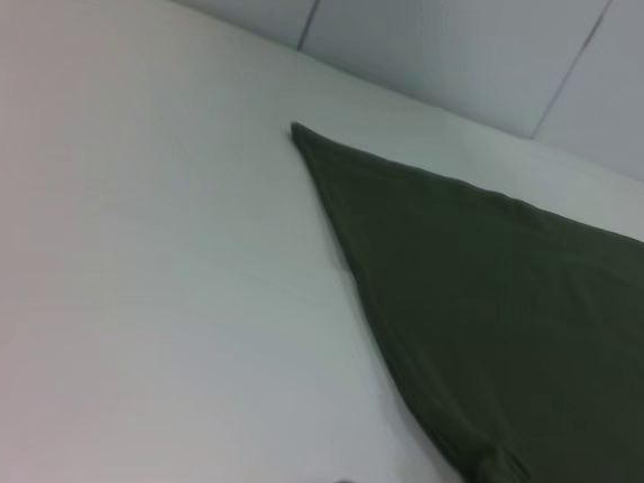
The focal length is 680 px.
Work out how far the spot at pixel x=606, y=355 is from the camera's viewpoint.
a) 76cm
b) 48cm
b) 48cm
Depth estimate for the spot at pixel x=120, y=273, please.
a) 33cm
b) 19cm
c) 60cm
a) 33cm
How much more depth does the spot at pixel x=69, y=161 have than the spot at pixel x=135, y=316?
a) 10cm
b) 18cm
c) 6cm
a) 10cm
Tell me if the spot at pixel x=248, y=183 is beyond 85cm from the camera.
a) Yes
b) No
b) No
